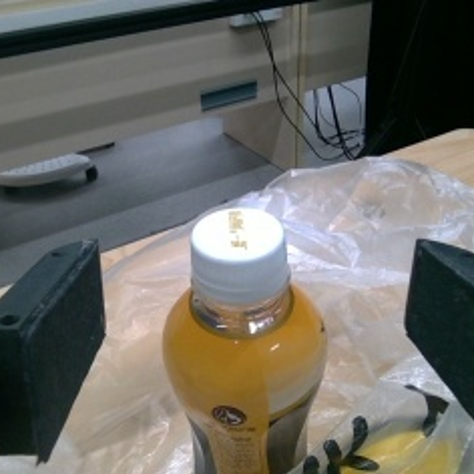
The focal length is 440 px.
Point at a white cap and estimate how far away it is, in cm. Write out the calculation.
Pixel: (240, 264)
Endpoints: (191, 257), (286, 257)
Span in the image = 286 - 191 = 95 px
Physical span ~ 2.8 cm
Distance from the camera = focal length * physical span / span in the image = 440 * 2.8 / 95 = 13.0 cm
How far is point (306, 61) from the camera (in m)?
1.538
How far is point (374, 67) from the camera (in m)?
1.384
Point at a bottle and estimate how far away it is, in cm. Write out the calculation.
Pixel: (246, 336)
Endpoints: (163, 345), (324, 345)
Span in the image = 324 - 163 = 161 px
Physical span ~ 5.5 cm
Distance from the camera = focal length * physical span / span in the image = 440 * 5.5 / 161 = 15.0 cm
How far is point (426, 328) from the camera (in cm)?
9.5
